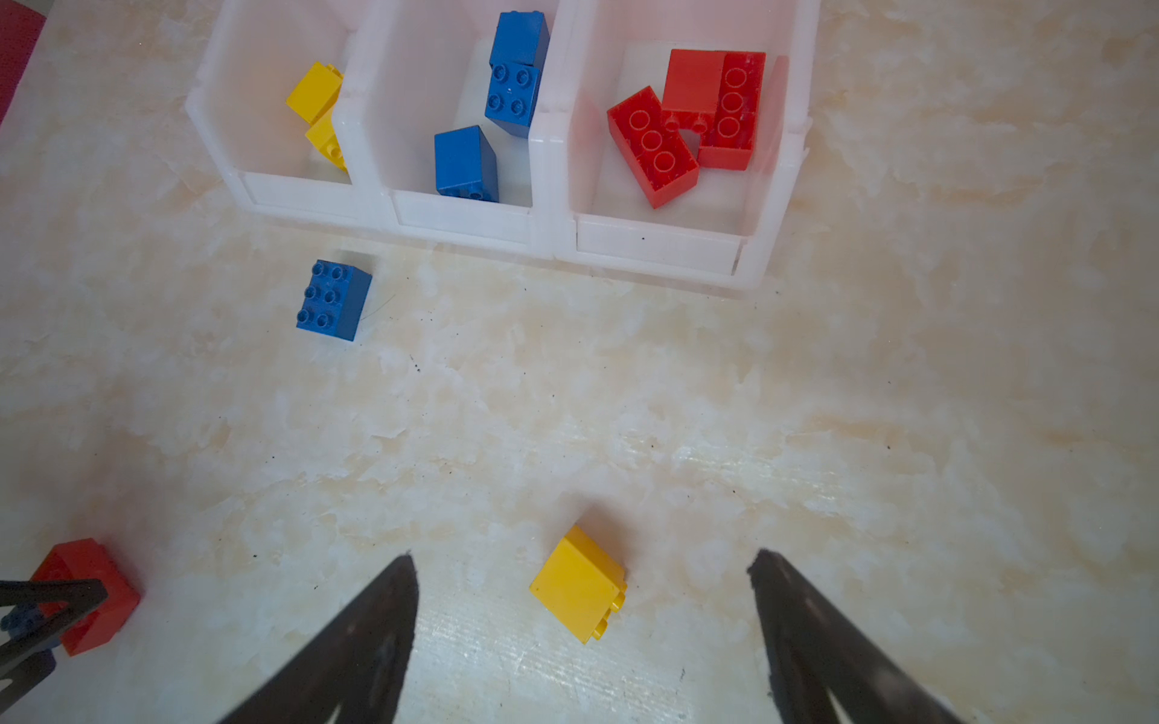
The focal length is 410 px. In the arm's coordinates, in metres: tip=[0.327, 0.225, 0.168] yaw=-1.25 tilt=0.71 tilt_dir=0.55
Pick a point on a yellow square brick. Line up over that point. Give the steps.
Yellow square brick: pixel (320, 134)
Spot straight below the gripper: (628, 494)
Gap right in the picture: about -0.212 m
Gap up in the picture: about 0.231 m
Picture right, in the arm's axes = (cos(yaw), sin(yaw)) = (cos(-1.25), sin(-1.25)) = (0.315, -0.949)
Picture up, in the arm's axes = (-sin(yaw), cos(yaw)) = (0.949, 0.315)
Move = gap right * picture right + gap up * picture up = -0.212 * (0.315, -0.949) + 0.231 * (0.949, 0.315) = (0.152, 0.274) m
Target = tip + move = (0.327, 0.225) + (0.152, 0.274) = (0.479, 0.499) m
Distance to move = sqrt(0.152^2 + 0.274^2) = 0.313 m
Lined up before moving (within 0.02 m)? 0.313 >= 0.02, so no
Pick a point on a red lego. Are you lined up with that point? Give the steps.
Red lego: pixel (666, 169)
Spot straight below the gripper: (628, 494)
Gap right in the picture: about 0.030 m
Gap up in the picture: about 0.181 m
Picture right, in the arm's axes = (cos(yaw), sin(yaw)) = (cos(-1.25), sin(-1.25)) = (0.315, -0.949)
Picture up, in the arm's axes = (-sin(yaw), cos(yaw)) = (0.949, 0.315)
Move = gap right * picture right + gap up * picture up = 0.030 * (0.315, -0.949) + 0.181 * (0.949, 0.315) = (0.181, 0.029) m
Target = tip + move = (0.327, 0.225) + (0.181, 0.029) = (0.508, 0.254) m
Distance to move = sqrt(0.181^2 + 0.029^2) = 0.183 m
Lined up (within 0.02 m)? 0.183 >= 0.02, so no
